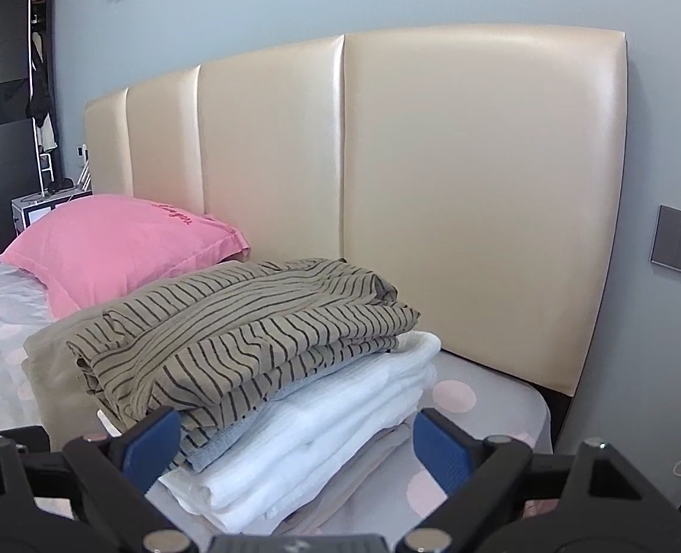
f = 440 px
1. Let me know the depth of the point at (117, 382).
34.1 centimeters.
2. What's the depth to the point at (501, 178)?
62.4 centimeters.
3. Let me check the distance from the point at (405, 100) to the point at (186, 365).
56.8 centimeters.
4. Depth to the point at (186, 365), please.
30.4 centimeters.
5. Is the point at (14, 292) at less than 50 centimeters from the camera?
No.
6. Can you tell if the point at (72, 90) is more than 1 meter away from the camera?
Yes.
